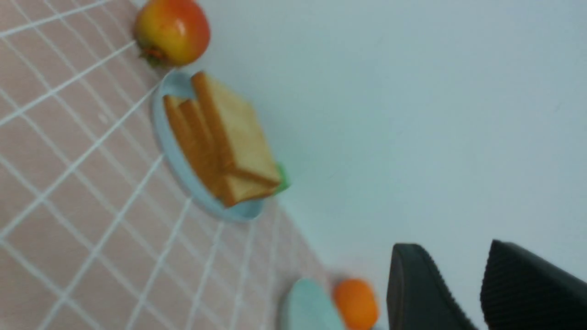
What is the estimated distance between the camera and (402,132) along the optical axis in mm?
582

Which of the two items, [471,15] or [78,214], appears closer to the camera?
[78,214]

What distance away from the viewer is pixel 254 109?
1.916 feet

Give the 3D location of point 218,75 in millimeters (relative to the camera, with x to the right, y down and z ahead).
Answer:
(-105, -128, 559)

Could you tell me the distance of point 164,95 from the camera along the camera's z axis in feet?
1.643

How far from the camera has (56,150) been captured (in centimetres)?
31.2

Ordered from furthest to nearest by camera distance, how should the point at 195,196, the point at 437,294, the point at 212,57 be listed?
1. the point at 212,57
2. the point at 195,196
3. the point at 437,294

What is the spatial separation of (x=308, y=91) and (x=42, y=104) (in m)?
0.328

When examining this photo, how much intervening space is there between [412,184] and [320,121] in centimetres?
16.8

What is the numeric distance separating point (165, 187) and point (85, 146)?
10.0cm

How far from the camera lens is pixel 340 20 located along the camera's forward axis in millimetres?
531

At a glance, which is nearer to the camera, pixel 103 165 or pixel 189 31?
pixel 103 165

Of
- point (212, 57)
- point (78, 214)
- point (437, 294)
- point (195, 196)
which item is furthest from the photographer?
point (212, 57)

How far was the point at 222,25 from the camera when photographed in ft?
1.757

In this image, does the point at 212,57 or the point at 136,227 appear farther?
the point at 212,57

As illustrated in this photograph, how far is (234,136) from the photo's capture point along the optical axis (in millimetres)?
476

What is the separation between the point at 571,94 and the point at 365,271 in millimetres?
389

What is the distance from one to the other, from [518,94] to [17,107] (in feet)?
1.846

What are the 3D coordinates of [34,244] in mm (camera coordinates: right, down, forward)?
(-162, 46, 257)

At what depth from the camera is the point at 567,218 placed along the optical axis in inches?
24.91

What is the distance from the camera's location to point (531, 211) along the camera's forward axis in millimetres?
628

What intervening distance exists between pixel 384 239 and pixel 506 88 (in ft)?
0.916

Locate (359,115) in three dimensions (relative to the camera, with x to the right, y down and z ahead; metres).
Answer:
(0.087, -0.076, 0.575)
